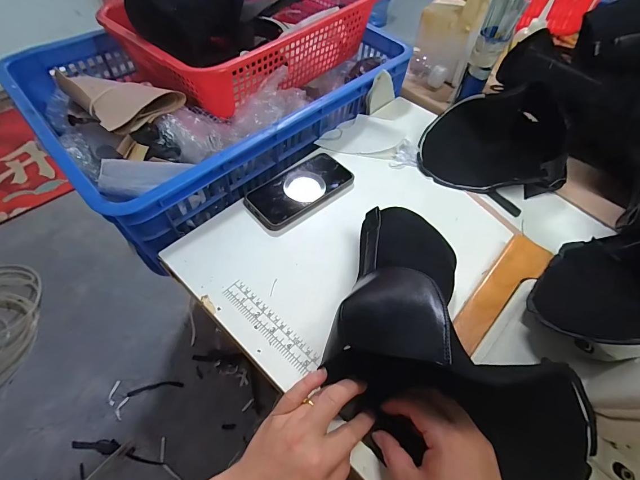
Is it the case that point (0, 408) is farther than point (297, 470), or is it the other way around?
point (0, 408)

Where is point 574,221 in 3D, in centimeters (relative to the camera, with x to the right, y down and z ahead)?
(36.6, -2.6, 46.4)

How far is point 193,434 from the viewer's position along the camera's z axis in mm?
925

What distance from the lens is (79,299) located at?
43.69 inches

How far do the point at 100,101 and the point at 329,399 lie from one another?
19.49 inches

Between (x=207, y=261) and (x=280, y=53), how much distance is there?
0.337 meters

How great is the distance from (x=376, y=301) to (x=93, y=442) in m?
1.034

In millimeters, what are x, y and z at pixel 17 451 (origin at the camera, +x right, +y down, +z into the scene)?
(-822, 574, 876)

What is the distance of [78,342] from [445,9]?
4.396 feet

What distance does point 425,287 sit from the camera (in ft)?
0.905

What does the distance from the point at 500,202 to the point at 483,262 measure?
4.71 inches

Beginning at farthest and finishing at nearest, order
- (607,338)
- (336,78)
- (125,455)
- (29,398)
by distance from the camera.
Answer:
(29,398)
(125,455)
(336,78)
(607,338)

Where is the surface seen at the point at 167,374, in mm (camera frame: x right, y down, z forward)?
(-475, 419, 1002)

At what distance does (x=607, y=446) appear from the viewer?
0.956ft

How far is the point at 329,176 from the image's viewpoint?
48.7 centimetres

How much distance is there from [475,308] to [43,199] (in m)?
1.690

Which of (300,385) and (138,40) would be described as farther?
(138,40)

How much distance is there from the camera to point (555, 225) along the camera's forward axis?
461 mm

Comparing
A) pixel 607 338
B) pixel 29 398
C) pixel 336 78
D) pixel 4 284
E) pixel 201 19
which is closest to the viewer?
pixel 607 338

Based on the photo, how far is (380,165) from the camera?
51.3 centimetres

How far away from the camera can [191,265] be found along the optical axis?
39.7 centimetres

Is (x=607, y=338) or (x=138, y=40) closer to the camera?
(x=607, y=338)

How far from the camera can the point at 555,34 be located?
77.6 cm
